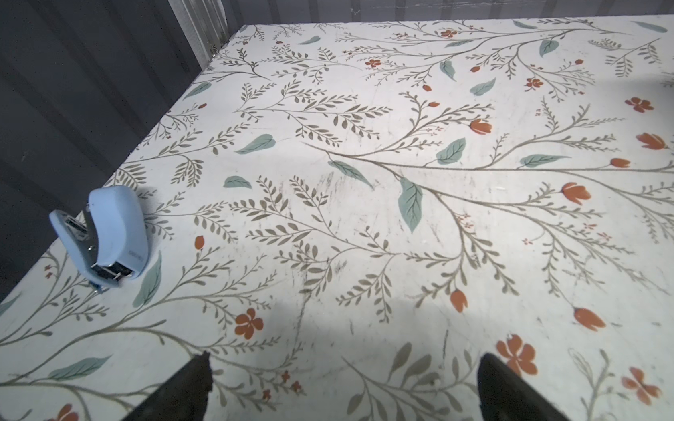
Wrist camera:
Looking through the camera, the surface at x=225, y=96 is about 0.27 m away.
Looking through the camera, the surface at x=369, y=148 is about 0.20 m away.
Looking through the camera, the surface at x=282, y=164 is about 0.20 m away.
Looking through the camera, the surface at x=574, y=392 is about 0.11 m away.
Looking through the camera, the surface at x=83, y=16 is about 0.26 m away.
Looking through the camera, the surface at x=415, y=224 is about 0.16 m away.
